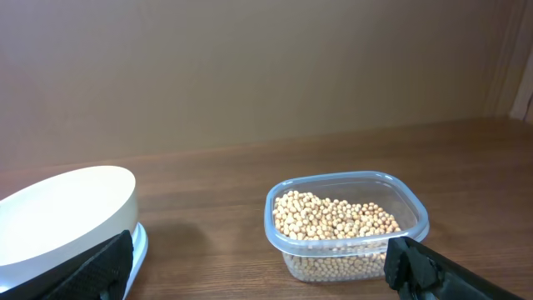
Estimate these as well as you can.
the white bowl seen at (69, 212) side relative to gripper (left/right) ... left
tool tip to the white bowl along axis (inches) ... 8.7
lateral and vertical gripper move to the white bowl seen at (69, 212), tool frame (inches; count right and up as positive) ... (-10.4, -6.1)
